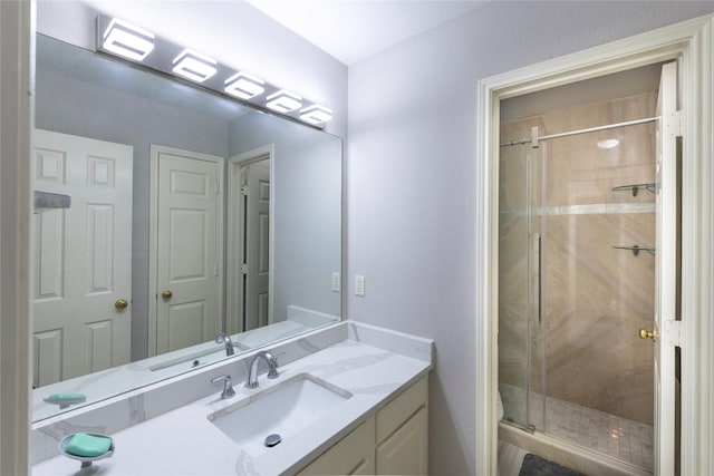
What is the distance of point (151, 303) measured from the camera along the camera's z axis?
1116 millimetres

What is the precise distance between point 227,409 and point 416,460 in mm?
874

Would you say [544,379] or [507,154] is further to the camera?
[544,379]

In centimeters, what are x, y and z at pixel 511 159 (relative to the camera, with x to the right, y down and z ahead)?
(86, -44, 176)

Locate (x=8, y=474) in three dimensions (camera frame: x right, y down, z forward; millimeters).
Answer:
(-379, 257, 343)

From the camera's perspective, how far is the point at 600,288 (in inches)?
84.4

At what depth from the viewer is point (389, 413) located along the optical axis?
4.09ft

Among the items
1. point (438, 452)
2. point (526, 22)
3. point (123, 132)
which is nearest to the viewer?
point (123, 132)

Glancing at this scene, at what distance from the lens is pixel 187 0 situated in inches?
45.8

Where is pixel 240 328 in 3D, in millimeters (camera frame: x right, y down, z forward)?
(-510, 395, 1380)

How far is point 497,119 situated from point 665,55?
543 millimetres

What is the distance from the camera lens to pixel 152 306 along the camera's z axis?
1.12 meters

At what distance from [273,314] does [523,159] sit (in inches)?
63.7

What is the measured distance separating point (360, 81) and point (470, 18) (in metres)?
0.62

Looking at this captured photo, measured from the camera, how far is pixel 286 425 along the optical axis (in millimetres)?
1251

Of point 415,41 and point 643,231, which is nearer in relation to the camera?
point 415,41

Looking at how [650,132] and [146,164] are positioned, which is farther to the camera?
[650,132]

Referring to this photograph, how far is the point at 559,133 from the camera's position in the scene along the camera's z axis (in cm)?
204

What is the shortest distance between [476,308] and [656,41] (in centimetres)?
110

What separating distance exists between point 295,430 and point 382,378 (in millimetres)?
394

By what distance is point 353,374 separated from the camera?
54.3 inches

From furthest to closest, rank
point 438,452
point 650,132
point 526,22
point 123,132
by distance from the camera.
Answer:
point 650,132
point 438,452
point 526,22
point 123,132

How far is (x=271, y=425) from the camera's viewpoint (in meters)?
1.24
